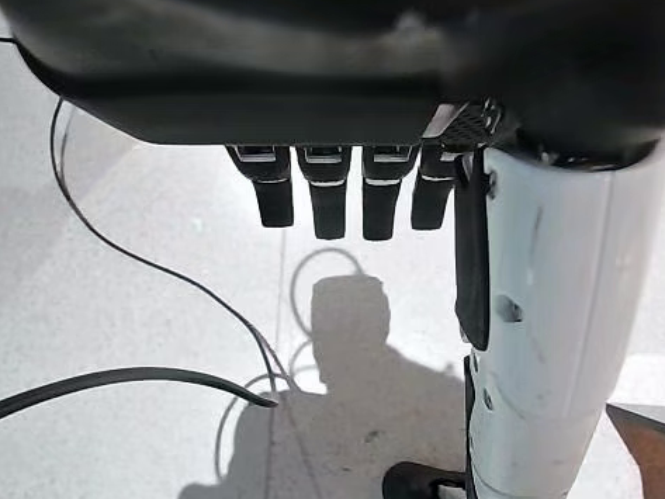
distance from camera to pixel <232, 250>:
54.5cm
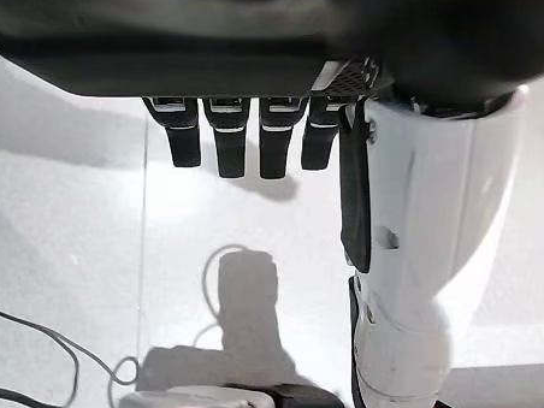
distance from camera to pixel <204, 343>:
56.4cm
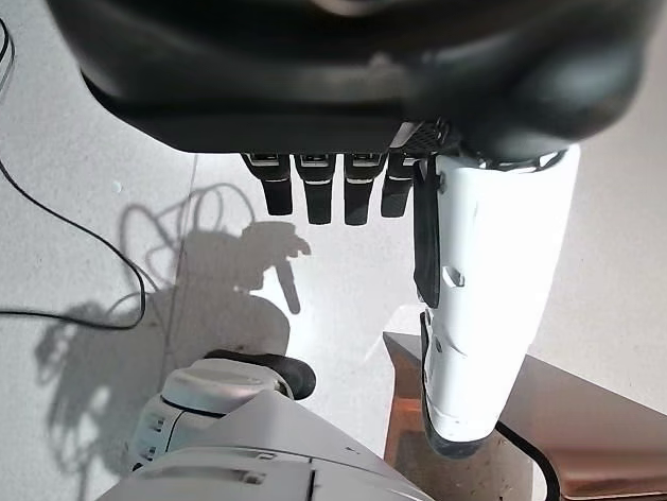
distance from camera to pixel <158, 230>:
55.1cm
